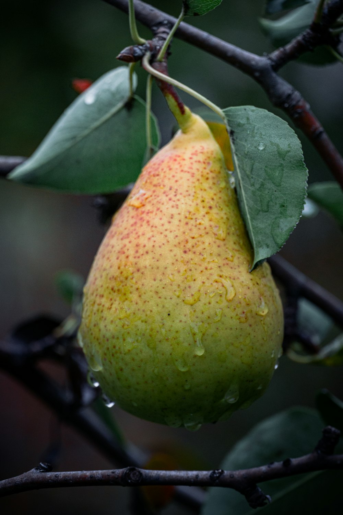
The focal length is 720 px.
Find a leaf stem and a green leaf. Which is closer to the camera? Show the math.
Leaf stem: pixel (149, 117), depth ≈ 26.5 cm
Green leaf: pixel (267, 176), depth ≈ 23.0 cm
Compare the depths: 23.0 < 26.5
Answer: green leaf
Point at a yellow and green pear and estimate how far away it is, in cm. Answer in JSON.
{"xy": [181, 294], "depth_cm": 22.7}
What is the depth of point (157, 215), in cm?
24.3
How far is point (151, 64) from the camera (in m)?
0.255
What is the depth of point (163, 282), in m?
0.230
